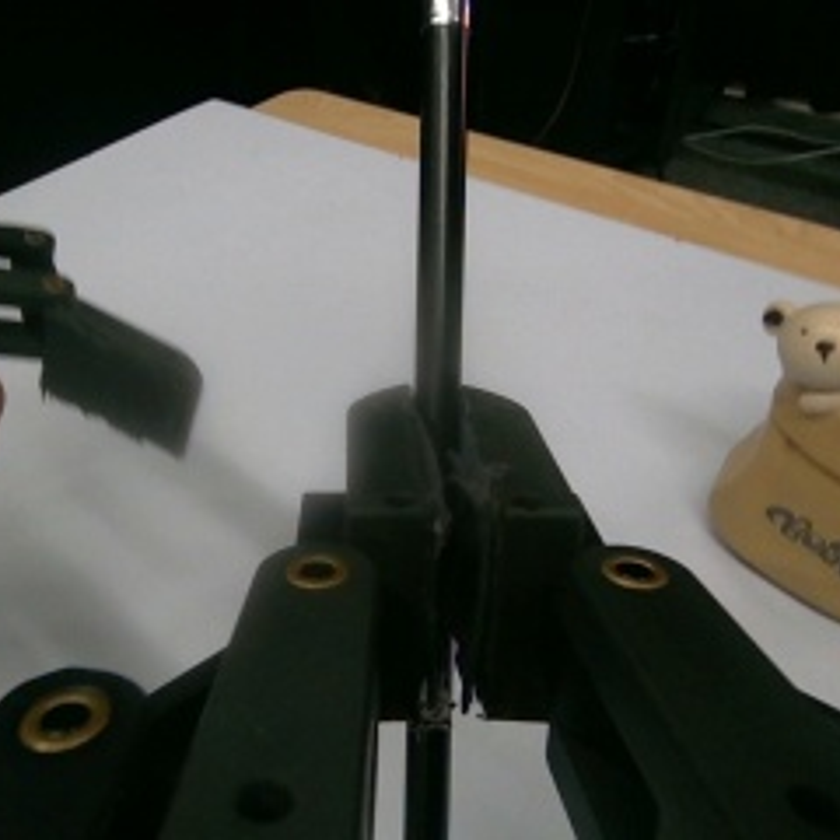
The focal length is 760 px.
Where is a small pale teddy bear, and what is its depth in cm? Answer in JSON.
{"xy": [838, 337], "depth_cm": 20.5}
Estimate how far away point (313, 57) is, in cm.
154.9
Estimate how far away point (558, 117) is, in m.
1.554
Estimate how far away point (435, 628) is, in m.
0.080
